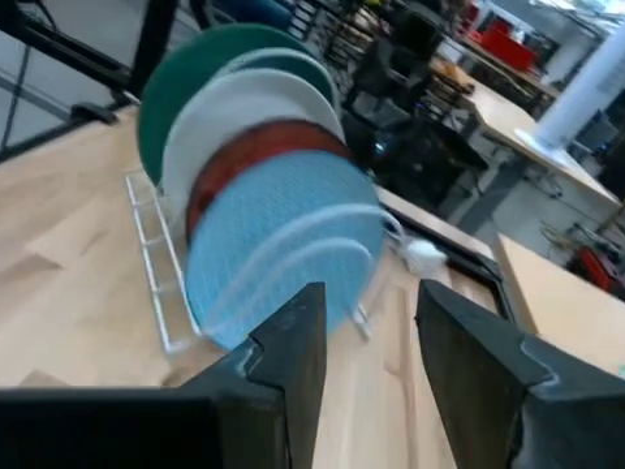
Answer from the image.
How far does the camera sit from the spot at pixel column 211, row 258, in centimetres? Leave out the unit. 38.9
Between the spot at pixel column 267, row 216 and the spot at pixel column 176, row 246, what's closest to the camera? spot at pixel column 267, row 216
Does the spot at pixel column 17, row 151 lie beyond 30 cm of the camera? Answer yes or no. yes
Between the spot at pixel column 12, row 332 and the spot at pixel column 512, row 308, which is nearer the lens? spot at pixel column 12, row 332
